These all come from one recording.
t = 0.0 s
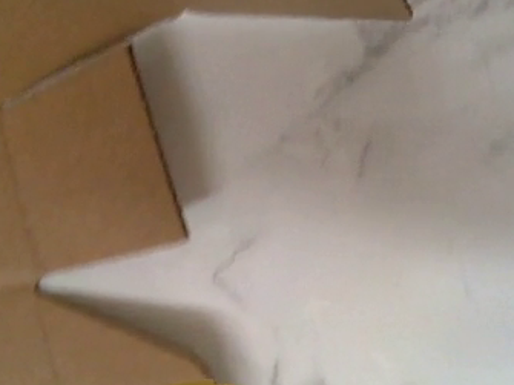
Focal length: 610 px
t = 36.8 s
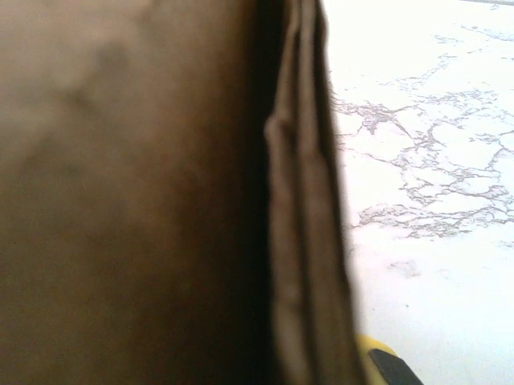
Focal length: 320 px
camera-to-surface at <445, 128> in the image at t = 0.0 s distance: 120 mm
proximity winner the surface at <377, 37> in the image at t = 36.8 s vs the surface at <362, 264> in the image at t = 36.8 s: the surface at <362, 264> in the image at t = 36.8 s
